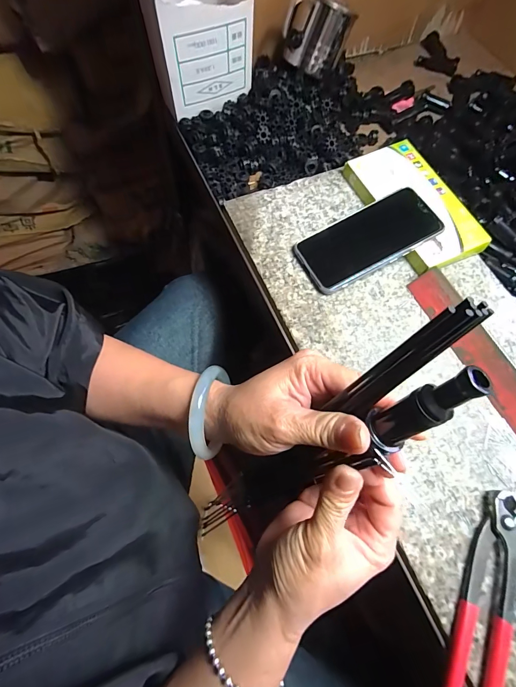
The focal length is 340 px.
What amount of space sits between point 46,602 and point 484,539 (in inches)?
12.75

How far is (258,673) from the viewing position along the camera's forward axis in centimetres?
20.8

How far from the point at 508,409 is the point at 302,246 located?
10.65 inches

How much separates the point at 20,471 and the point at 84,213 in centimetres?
116.4

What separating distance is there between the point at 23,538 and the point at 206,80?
1.711 feet

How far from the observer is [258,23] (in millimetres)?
501

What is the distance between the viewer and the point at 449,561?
0.945 ft

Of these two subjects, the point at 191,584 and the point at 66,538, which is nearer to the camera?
the point at 66,538

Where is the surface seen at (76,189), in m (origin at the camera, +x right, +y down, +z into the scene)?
(-0.553, -0.471, 1.040)

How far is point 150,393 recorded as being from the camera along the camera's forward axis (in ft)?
0.860

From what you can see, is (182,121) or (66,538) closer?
(66,538)

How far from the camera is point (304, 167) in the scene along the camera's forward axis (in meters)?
0.468

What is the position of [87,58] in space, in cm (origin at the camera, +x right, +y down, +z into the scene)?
(-36.9, -61.7, 73.8)

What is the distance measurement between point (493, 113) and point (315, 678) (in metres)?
0.790

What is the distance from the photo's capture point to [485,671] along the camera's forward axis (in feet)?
0.854

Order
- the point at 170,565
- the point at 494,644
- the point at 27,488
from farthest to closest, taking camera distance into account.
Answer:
the point at 170,565 → the point at 494,644 → the point at 27,488

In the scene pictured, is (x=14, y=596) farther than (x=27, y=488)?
No

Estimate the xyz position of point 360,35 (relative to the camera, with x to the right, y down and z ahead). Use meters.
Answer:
(0.172, -0.520, 0.574)

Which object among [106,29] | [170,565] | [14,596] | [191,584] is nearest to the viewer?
[14,596]

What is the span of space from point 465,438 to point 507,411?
51 millimetres

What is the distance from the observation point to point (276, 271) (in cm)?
39.1

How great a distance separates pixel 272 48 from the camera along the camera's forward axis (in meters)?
0.528

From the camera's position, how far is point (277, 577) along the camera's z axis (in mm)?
206
